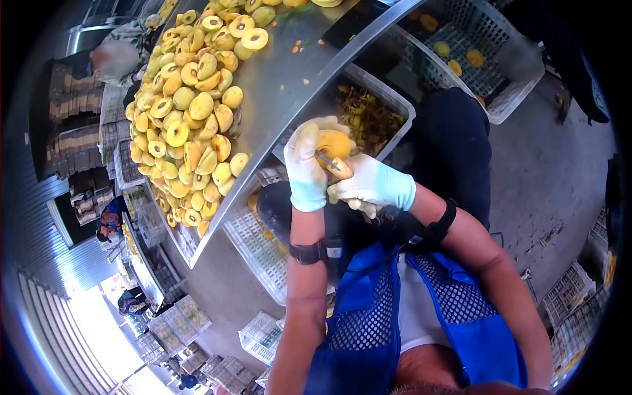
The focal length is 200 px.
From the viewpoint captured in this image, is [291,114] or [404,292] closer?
[404,292]

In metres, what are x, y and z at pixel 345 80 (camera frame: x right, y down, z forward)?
(0.123, -0.480, 0.674)

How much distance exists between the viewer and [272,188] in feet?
1.50

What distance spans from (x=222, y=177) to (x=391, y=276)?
1.550ft

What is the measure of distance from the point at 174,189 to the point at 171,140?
0.17 m

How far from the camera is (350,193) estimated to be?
28.9 cm

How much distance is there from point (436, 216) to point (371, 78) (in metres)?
0.36

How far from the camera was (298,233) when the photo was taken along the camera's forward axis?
339 millimetres

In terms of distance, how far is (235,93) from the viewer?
0.44m

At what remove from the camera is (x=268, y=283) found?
2.756ft

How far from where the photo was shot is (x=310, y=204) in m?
0.31

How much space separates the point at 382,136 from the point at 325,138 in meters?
0.45

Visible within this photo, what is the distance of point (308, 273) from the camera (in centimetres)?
34.7

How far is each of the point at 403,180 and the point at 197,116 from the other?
48.5 centimetres

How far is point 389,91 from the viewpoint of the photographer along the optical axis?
405 mm

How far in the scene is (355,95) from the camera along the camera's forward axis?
2.223 feet

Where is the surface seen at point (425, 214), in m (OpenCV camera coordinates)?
(0.167, 0.015, 0.270)

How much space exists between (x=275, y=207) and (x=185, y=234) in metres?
0.65

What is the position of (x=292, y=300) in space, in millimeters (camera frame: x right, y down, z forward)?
(-41, 182, 351)
